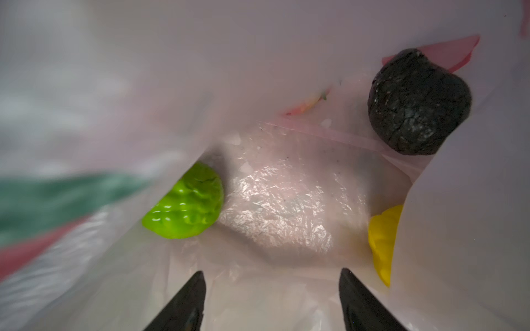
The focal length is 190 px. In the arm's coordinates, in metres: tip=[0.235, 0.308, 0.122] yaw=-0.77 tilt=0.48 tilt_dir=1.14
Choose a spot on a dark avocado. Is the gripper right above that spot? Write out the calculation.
Dark avocado: pixel (418, 103)
Going straight down, the gripper lands at: (284, 219)
Error right in the image ≈ 0.097 m
Error up in the image ≈ 0.095 m
Image right, in the arm's axes = (cos(yaw), sin(yaw)) = (cos(-0.77), sin(-0.77)) = (0.718, -0.696)
Image up, in the arm's axes = (-sin(yaw), cos(yaw)) = (0.696, 0.718)
Move = error right × image right + error up × image up = 0.097 × (0.718, -0.696) + 0.095 × (0.696, 0.718) = (0.136, 0.001) m
Goal = tip + move = (0.235, 0.308) + (0.136, 0.001) = (0.371, 0.309) m
Length of the move = √(0.136² + 0.001²) = 0.136 m
Lined up (within 0.02 m)? 0.136 ≥ 0.02, so no
